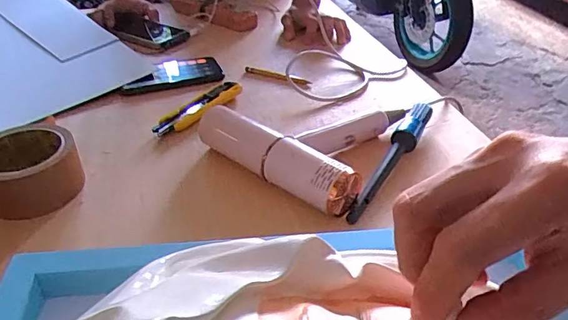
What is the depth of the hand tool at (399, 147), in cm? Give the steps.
Opposite edges: (431, 105), (346, 218)
Actual size across the view ≈ 15.4 cm
Apparent size = √((431 − 346)² + (218 − 105)²) = 141 px
Focal length ≈ 470 px
Depth = focal length × actual size ÷ apparent size = 470 × 15.4 ÷ 141 = 51.3 cm
